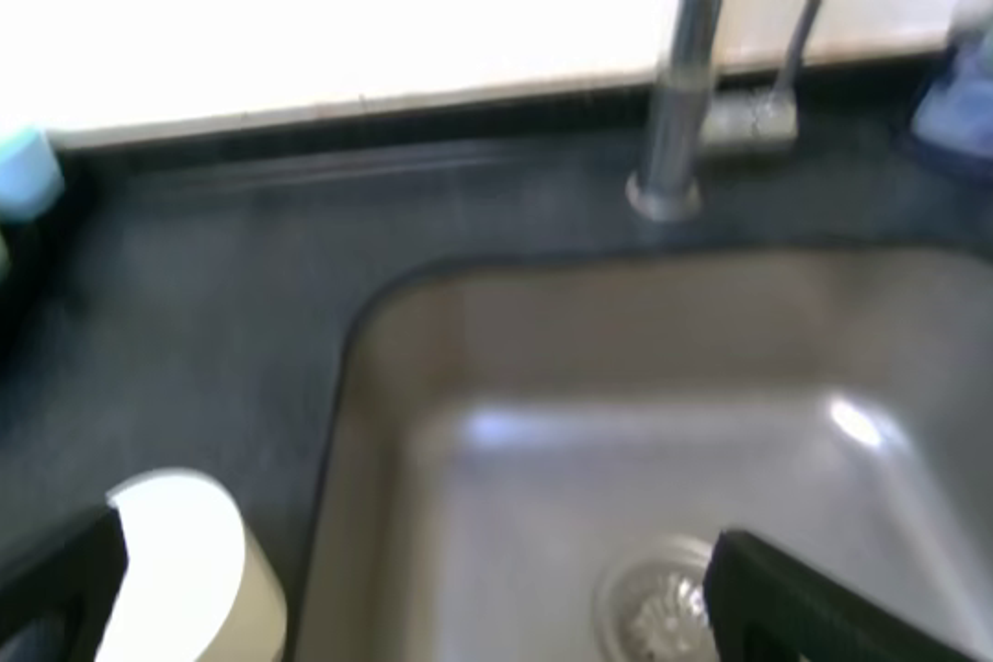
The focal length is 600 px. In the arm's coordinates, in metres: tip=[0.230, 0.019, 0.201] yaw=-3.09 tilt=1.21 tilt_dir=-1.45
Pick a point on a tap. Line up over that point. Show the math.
Tap: at (701, 122)
Spot straight below the gripper: below the image
Gap right in the image ≈ 0.150 m
Gap up in the image ≈ 0.305 m
Image right, in the arm's axes = (cos(yaw), sin(yaw)) = (cos(-3.09), sin(-3.09)) = (-0.999, -0.052)
Image up, in the arm's axes = (-sin(yaw), cos(yaw)) = (0.052, -0.999)
Move = gap right · image right + gap up · image up = 0.150 · (-0.999, -0.052) + 0.305 · (0.052, -0.999) = (-0.134, -0.312) m
Goal = tip + move = (0.230, 0.019) + (-0.134, -0.312) = (0.096, -0.293) m
Distance to move = √((-0.134)² + (-0.312)²) = 0.340 m
Lined up to begin with (within 0.02 m)? 0.340 ≥ 0.02, so no
